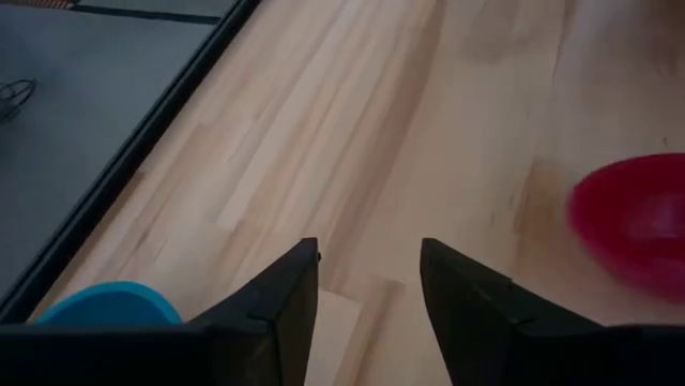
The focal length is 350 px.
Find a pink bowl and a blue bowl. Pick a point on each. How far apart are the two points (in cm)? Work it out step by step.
Pink bowl: at (632, 218), depth ~ 23.8 cm
Blue bowl: at (107, 305), depth ~ 25.2 cm
Offset across the image ~ 37.9 cm
Depth offset = 25.2 - 23.8 = 1.4 cm
Total distance = sqrt(offset across the image**2 + depth offset**2) = sqrt(37.9**2 + 1.4**2) = 37.9 cm
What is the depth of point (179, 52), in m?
2.102
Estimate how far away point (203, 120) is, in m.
0.410
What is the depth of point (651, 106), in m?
0.296
